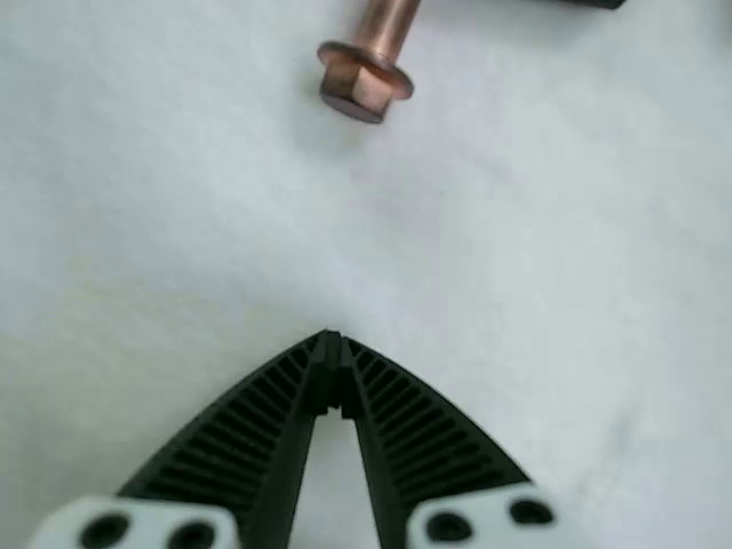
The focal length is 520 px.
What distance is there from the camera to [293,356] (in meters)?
0.12

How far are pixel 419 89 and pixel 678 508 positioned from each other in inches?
4.52

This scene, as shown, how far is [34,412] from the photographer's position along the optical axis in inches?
5.07

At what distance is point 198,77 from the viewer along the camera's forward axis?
118mm

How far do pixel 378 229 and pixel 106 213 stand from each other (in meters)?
0.07

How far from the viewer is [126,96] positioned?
0.394 ft

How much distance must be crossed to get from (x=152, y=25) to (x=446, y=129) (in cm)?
7.0

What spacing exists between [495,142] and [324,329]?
0.06 meters

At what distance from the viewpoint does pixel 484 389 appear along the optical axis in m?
0.12

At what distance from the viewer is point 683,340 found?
0.386 feet

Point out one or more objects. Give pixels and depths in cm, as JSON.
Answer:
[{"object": "copper flange-headed bolt", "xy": [364, 84], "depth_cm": 10.1}]

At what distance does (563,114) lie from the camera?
0.374ft

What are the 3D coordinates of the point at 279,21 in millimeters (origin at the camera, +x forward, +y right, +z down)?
(115, -19, -56)

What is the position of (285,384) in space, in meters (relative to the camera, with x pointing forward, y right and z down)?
(0.108, -0.017, 0.023)

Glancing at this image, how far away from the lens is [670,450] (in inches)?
4.74
